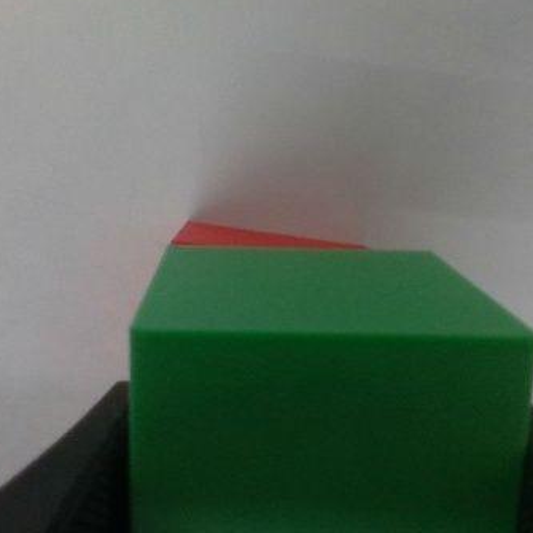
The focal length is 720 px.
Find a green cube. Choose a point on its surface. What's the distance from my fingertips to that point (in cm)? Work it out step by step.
Where the fingertips would meet: pixel (302, 444), depth ≈ 11.9 cm
Green cube: pixel (330, 377), depth ≈ 10.5 cm
Ahead = object depth - fingertip depth = 10.5 - 11.9 = -1.4 cm
Right of the fingertips ≈ 0.3 cm
Down from the fingertips ≈ -1.3 cm
Total distance = √(ahead² + right² + down²) = √((-1.4)² + 0.3² + (-1.3)²) = 1.9 cm
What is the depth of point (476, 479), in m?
0.10
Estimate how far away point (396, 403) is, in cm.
10.6
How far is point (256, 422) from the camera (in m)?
0.10
